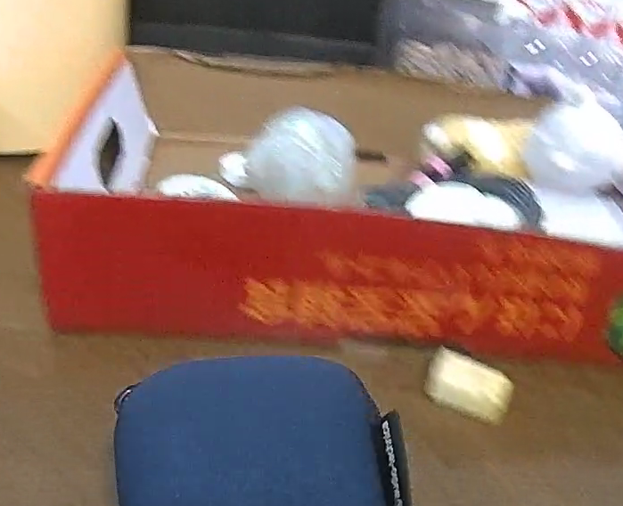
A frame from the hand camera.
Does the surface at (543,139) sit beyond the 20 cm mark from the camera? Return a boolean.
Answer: true
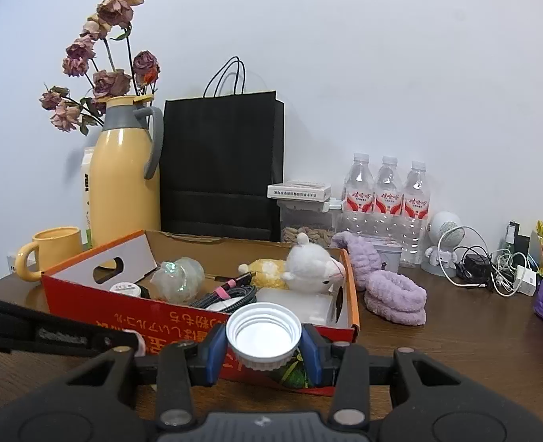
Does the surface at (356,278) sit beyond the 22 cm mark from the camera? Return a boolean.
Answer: true
